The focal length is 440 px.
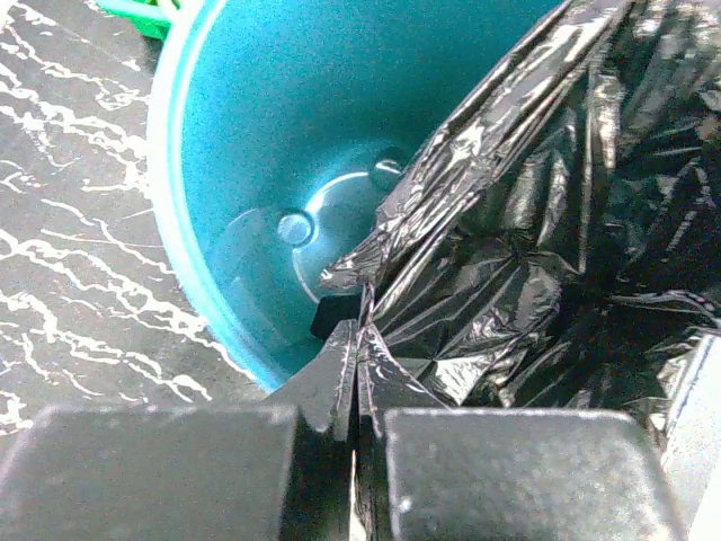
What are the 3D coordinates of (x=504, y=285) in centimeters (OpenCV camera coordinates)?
(5.7, 0.4, 17.6)

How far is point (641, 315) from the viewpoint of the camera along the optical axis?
18.9 centimetres

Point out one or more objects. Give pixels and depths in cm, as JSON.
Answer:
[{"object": "glossy black trash bag", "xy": [541, 225], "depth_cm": 17.7}]

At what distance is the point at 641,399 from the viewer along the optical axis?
0.171 m

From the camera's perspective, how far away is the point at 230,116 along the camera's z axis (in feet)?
0.716

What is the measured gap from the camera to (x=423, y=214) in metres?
0.152

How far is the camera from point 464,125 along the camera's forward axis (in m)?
0.162

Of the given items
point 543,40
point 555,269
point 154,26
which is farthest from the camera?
point 154,26

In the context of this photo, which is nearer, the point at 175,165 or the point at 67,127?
the point at 175,165

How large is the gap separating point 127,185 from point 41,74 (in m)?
0.141

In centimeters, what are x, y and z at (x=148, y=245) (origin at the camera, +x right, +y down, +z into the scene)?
(-21.0, -2.9, 43.0)

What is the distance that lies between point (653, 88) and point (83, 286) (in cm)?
46.6

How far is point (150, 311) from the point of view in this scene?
425 millimetres

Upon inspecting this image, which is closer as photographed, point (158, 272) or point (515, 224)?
point (515, 224)

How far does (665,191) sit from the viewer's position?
0.586 ft

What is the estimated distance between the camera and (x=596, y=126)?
0.543 feet

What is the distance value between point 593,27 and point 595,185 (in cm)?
5.7

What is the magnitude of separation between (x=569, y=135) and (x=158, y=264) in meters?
0.385
